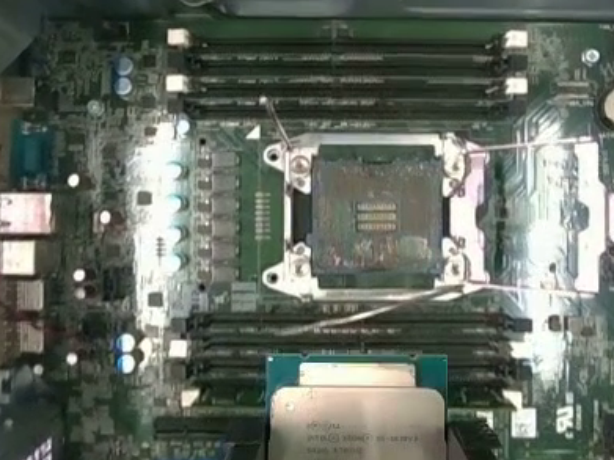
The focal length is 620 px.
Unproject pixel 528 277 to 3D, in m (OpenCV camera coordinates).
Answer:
(0.102, 0.022, 0.285)

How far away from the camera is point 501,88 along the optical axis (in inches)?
10.63

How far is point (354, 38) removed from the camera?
28.1 centimetres

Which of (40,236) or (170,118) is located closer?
(40,236)

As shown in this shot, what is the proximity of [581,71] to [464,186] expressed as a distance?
7.9cm

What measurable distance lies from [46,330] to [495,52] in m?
0.236

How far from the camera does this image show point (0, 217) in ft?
0.847

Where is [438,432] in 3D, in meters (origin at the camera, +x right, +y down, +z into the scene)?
(0.031, 0.048, 0.147)

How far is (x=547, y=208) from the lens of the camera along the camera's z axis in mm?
284

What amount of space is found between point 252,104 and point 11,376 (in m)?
0.157

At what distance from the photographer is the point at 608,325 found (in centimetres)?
28.5

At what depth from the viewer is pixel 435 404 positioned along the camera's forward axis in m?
0.148

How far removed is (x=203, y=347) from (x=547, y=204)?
0.170 m

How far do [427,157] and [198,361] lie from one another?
0.454 feet

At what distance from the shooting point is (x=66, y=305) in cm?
28.7

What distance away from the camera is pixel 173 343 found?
270mm

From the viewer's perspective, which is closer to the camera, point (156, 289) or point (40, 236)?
point (40, 236)

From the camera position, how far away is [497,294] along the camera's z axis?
28.5 cm

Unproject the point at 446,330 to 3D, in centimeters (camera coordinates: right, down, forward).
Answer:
(6.4, 4.6, 28.3)

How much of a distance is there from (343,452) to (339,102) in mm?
175
